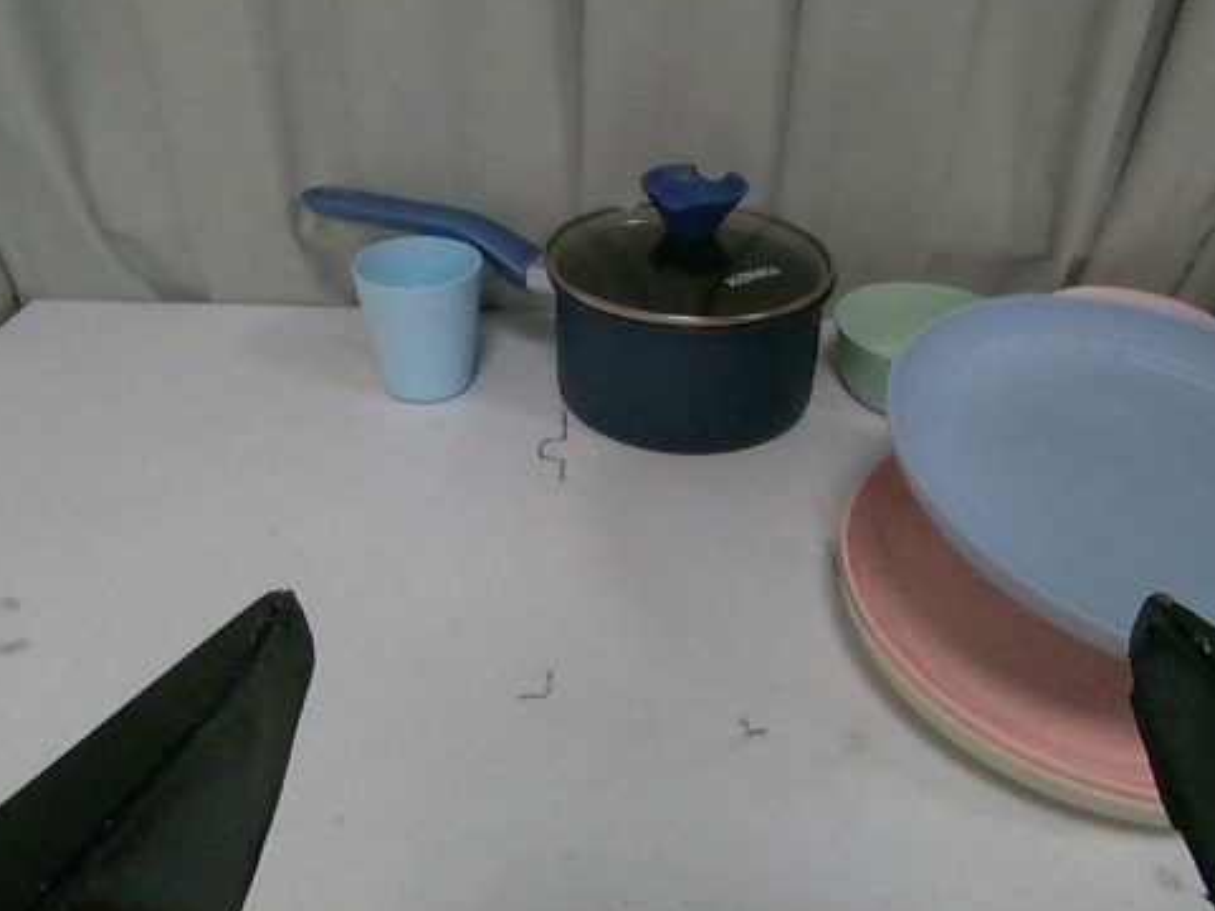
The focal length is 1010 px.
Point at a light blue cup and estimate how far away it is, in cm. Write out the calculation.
Pixel: (418, 279)
Edges: (417, 236), (417, 401)
Size in pixels = 401 − 236 = 165 px
Physical size ≈ 10.3 cm
Distance = focal length × physical size ÷ size in pixels = 1010 × 10.3 ÷ 165 = 63.0 cm
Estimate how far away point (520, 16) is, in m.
0.593
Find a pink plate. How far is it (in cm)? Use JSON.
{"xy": [1016, 689], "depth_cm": 42.3}
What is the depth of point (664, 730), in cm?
40.9
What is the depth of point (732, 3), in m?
0.583
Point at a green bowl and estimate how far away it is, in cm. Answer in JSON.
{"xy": [879, 317], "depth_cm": 67.0}
